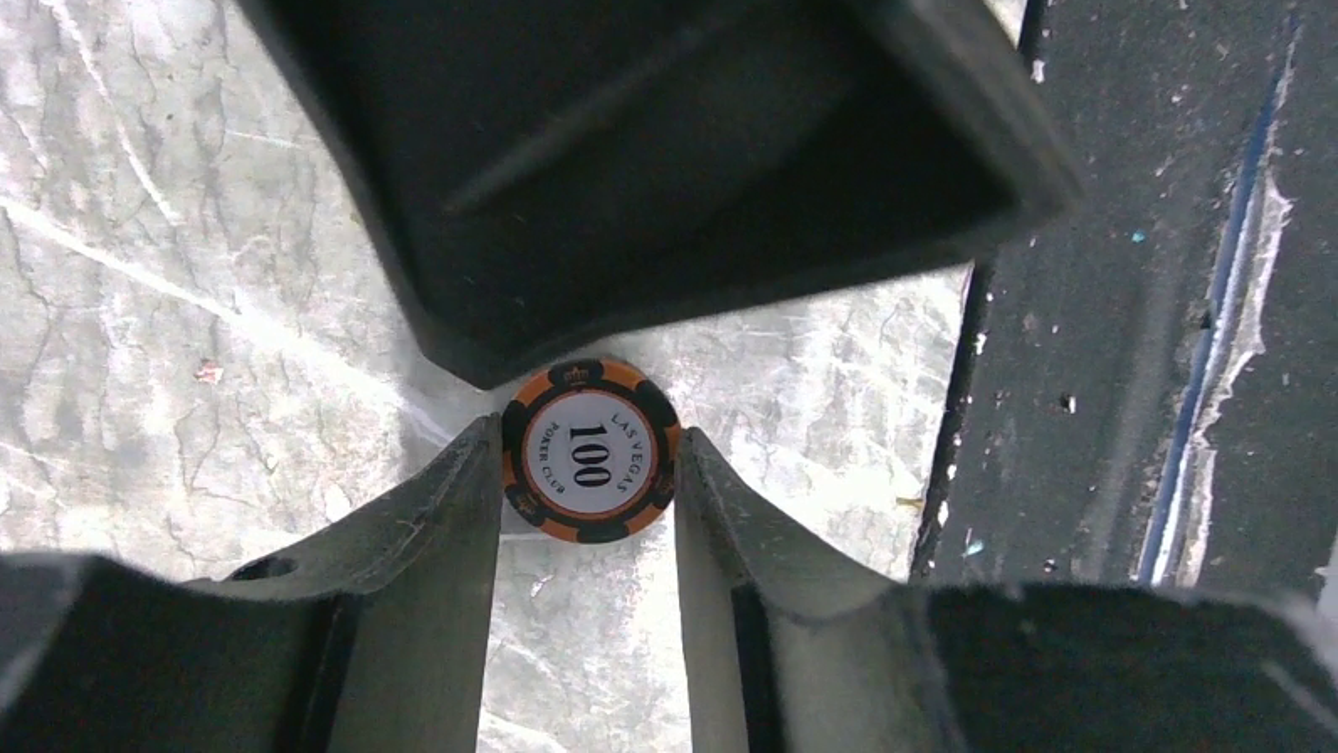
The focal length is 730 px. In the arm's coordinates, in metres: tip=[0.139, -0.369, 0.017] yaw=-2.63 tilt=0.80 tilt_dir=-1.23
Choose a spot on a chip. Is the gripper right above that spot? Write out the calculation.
Chip: at (587, 417)
Spot straight below the gripper: (593, 438)
Offset right in the picture ≈ -0.001 m
Offset up in the picture ≈ 0.004 m
Picture right, in the arm's axes = (cos(yaw), sin(yaw)) = (cos(-2.63), sin(-2.63)) = (-0.872, -0.490)
Picture up, in the arm's axes = (-sin(yaw), cos(yaw)) = (0.490, -0.872)
Move = offset right × picture right + offset up × picture up = -0.001 × (-0.872, -0.490) + 0.004 × (0.490, -0.872) = (0.003, -0.003) m
Target = tip + move = (0.139, -0.369) + (0.003, -0.003) = (0.142, -0.372) m
Distance to move = √(0.003² + (-0.003)²) = 0.004 m
Lined up (within 0.02 m)? 0.004 < 0.02, so yes
